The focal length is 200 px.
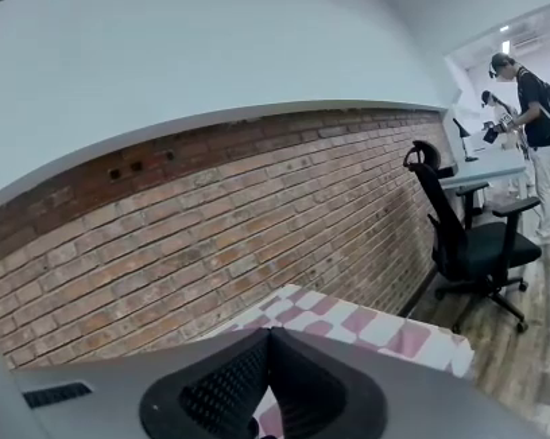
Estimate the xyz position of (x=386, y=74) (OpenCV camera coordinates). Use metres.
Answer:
(0.777, -1.030, 1.166)

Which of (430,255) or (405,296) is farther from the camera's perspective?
(430,255)

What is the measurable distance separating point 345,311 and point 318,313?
0.078 meters

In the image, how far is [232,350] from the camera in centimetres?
7.9

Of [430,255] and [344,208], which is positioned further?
[430,255]

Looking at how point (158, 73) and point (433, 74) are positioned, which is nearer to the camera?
point (158, 73)

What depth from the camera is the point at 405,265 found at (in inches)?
48.17

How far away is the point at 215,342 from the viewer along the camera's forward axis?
0.285ft

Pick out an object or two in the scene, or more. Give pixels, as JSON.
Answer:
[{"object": "black office chair", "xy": [479, 237]}]

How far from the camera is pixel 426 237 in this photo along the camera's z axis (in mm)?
1418

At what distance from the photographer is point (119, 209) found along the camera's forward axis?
0.560 m

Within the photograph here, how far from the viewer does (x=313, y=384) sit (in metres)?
0.067

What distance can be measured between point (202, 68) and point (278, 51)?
0.365 m

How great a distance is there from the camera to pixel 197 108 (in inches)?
22.57

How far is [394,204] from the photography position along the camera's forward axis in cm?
121.2

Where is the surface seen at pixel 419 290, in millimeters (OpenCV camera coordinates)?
(1094, 524, 1288)

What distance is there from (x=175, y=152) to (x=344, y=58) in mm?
1045

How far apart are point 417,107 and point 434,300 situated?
1581mm
